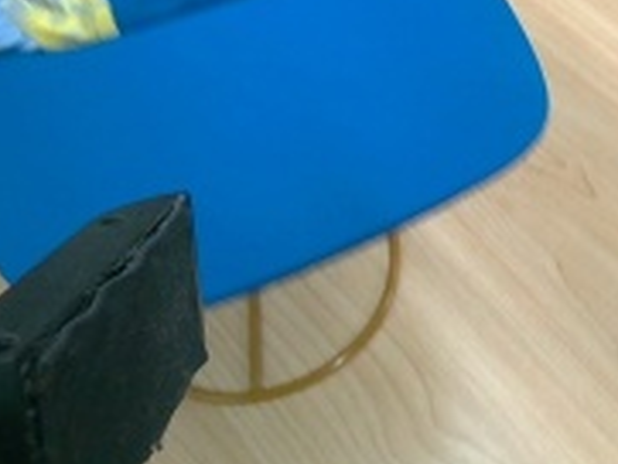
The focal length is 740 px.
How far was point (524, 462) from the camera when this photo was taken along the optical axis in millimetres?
343

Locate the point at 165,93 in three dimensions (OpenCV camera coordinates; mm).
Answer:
(-31, -31, 172)

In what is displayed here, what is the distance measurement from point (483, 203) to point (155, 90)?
0.276 m

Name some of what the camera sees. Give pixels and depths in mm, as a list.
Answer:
- cap [233, 93]: 167 mm

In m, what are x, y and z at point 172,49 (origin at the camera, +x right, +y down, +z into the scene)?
(-0.030, -0.042, 0.175)

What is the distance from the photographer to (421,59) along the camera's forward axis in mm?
172

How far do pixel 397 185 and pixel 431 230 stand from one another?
0.853 ft

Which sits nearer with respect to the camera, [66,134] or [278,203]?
[278,203]

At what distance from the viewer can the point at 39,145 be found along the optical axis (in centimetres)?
18.4

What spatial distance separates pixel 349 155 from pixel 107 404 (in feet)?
0.293

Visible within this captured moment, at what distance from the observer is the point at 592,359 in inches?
14.31

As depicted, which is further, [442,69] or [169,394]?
[442,69]

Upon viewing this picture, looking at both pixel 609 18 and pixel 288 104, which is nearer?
pixel 288 104

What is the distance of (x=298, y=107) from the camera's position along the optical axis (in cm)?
16.3

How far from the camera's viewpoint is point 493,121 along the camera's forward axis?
165mm

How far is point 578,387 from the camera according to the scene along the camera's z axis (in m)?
0.358

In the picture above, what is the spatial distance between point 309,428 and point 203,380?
0.186 feet

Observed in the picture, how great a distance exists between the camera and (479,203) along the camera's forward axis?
414mm
